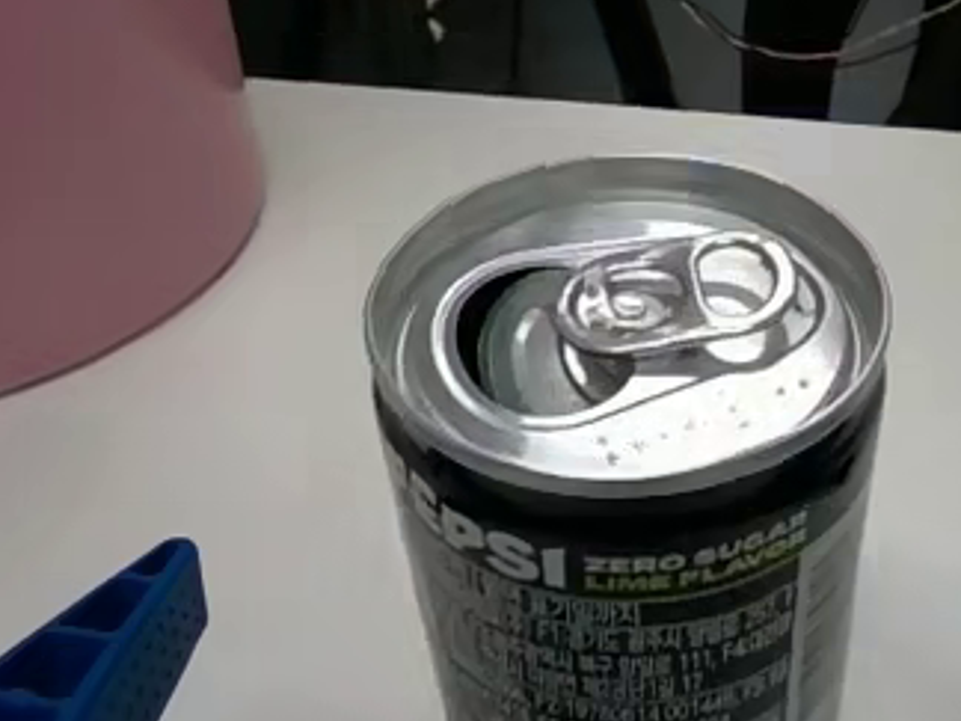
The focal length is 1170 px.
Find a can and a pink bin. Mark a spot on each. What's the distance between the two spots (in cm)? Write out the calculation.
Can: pixel (633, 476), depth ≈ 9.7 cm
Pink bin: pixel (90, 140), depth ≈ 24.5 cm
Offset across the image ≈ 12.1 cm
Depth offset = 24.5 - 9.7 = 14.8 cm
Straight-line distance = √(offset across the image² + depth offset²) = √(12.1² + 14.8²) = 19.1 cm
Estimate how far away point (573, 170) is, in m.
0.137
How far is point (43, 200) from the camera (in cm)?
24.2
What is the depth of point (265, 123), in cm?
35.8
